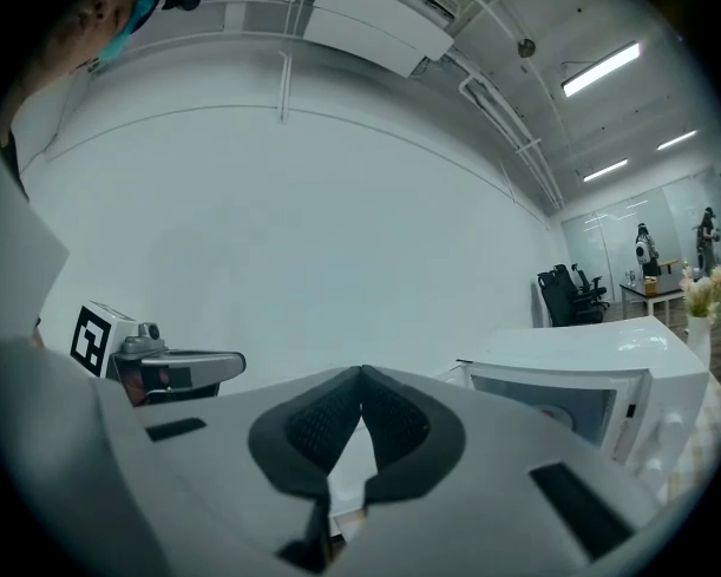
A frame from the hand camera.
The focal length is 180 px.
- is point column 456, row 146 nearer to camera compared to point column 257, row 322
Return a boolean.
= False
- is point column 467, row 299 nearer to camera compared to point column 473, row 367
Return a boolean.
= False
- is point column 224, row 250 nearer to camera compared to point column 374, row 360
Return a boolean.
= True
- Give the depth of point column 231, row 261 relative to the camera. Report lengths in millimetres. Digits only.
= 479
